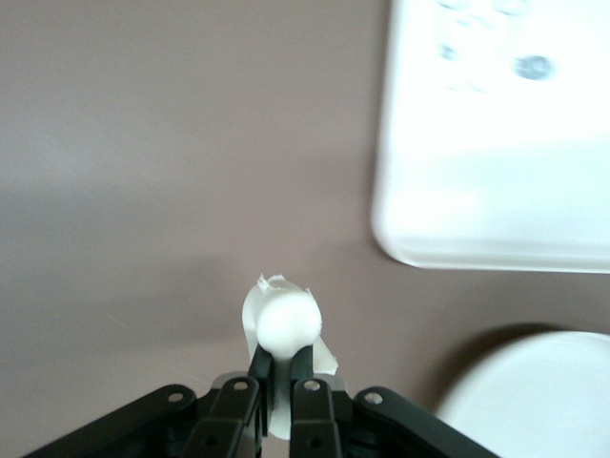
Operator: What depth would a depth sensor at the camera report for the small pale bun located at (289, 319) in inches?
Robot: 5.6
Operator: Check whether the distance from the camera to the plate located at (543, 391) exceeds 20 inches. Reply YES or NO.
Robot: NO
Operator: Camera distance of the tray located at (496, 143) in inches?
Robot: 10.1
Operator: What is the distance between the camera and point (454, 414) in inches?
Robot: 11.3
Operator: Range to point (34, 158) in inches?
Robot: 9.2
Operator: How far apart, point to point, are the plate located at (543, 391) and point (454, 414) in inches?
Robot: 3.0
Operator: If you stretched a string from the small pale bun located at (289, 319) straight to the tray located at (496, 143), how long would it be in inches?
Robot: 8.0
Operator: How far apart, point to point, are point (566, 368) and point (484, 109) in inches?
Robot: 8.3
